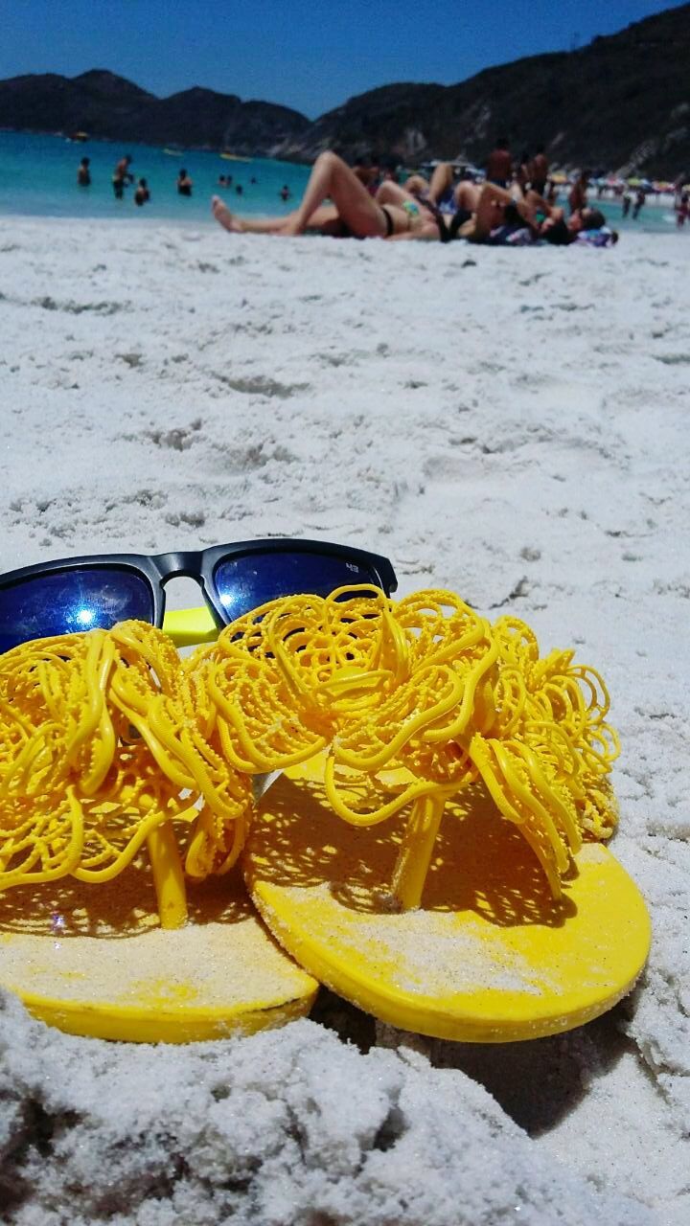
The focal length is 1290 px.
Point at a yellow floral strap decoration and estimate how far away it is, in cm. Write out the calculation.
Pixel: (416, 717)
Opposite edges: (195, 655), (604, 773)
Span in the image = sqrt((604 - 195)**2 + (773 - 655)**2) = 426 px
Physical span ~ 10.3 cm
Depth = focal length * physical span / span in the image = 1290 * 10.3 / 426 = 31.2 cm
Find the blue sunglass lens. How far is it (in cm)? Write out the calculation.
Pixel: (283, 578)
Opposite edges: (217, 586), (370, 570)
Span in the image = sqrt((370 - 217)**2 + (586 - 570)**2) = 154 px
Physical span ~ 5.1 cm
Depth = focal length * physical span / span in the image = 1290 * 5.1 / 154 = 42.7 cm
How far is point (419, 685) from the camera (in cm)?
31.0
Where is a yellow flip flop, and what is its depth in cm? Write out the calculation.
Pixel: (385, 802)
Opposite edges: (279, 603), (581, 1023)
Span in the image = sqrt((581 - 279)**2 + (1023 - 603)**2) = 517 px
Physical span ~ 12.4 cm
Depth = focal length * physical span / span in the image = 1290 * 12.4 / 517 = 30.9 cm
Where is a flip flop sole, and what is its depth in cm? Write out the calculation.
Pixel: (458, 922)
Opposite edges: (244, 863), (634, 973)
Span in the image = sqrt((634 - 244)**2 + (973 - 863)**2) = 405 px
Physical span ~ 9.6 cm
Depth = focal length * physical span / span in the image = 1290 * 9.6 / 405 = 30.6 cm
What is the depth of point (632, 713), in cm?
42.3
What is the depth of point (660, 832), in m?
0.370
